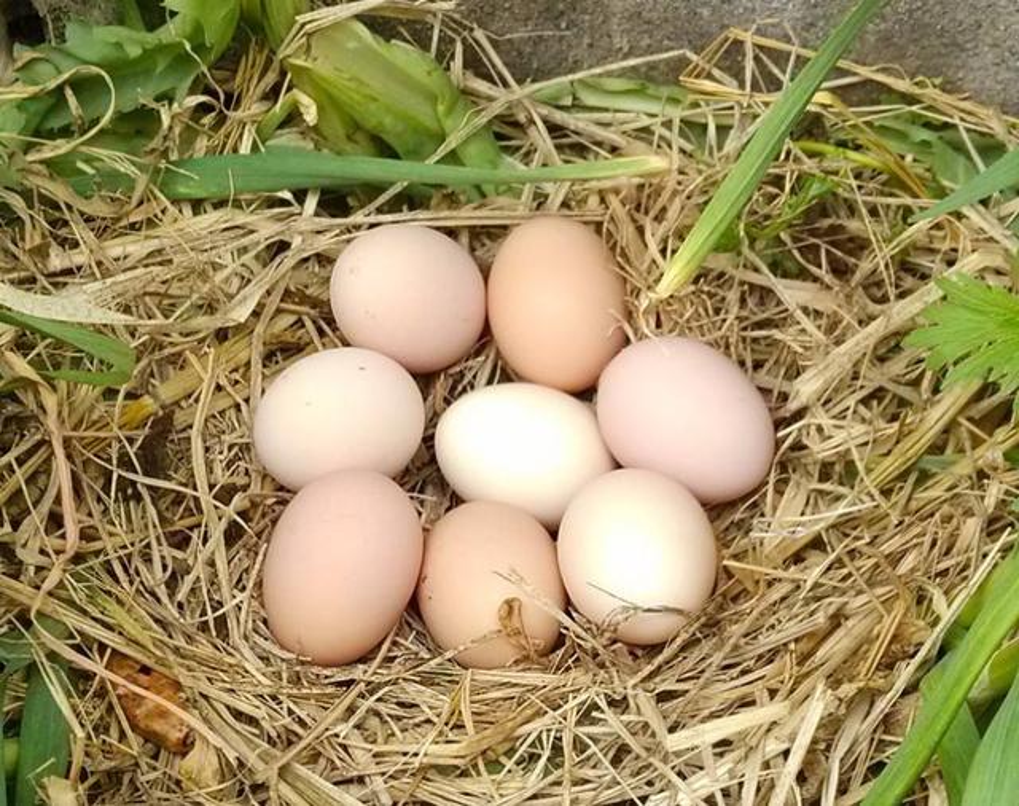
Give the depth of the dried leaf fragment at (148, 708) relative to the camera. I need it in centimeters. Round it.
About 67 centimeters.
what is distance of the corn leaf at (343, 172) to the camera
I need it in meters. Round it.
Maybe 0.74 meters.
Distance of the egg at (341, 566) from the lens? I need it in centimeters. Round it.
68 centimeters.
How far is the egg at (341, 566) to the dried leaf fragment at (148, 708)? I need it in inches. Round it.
roughly 3 inches
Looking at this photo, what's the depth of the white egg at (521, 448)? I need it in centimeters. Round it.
Looks like 71 centimeters.
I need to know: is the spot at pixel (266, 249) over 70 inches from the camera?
no
